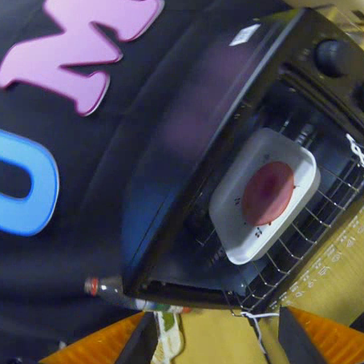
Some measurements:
Measured from the camera, the farther of the black toaster oven located at column 208, row 107 and the white square plate located at column 249, row 220 is the white square plate.
The nearer to the camera, of the surface at column 77, row 33 and the surface at column 349, row 302, is the surface at column 349, row 302.
The Euclidean distance from the surface at column 287, row 284 to the black toaster oven located at column 208, row 107 measures 9.3 inches.
Of the two, the surface at column 73, row 362 and the surface at column 316, row 97, the farther is the surface at column 316, row 97.
The surface at column 135, row 334 is at a depth of 4.3 inches.
The depth of the surface at column 102, row 211 is 25.2 inches.
The distance from the camera to the surface at column 287, row 284 comes out to 10.5 inches.
